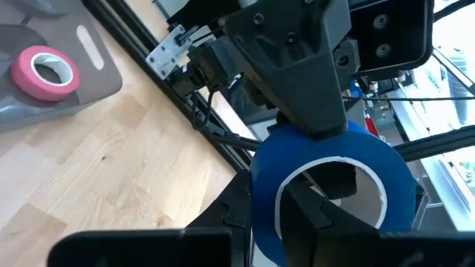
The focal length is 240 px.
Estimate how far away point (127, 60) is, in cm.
39.4
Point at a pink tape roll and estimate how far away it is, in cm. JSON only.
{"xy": [48, 91], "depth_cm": 25.4}
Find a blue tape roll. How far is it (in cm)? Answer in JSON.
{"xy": [287, 150], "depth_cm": 9.1}
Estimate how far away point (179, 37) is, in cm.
46.3
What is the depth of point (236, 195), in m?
0.079
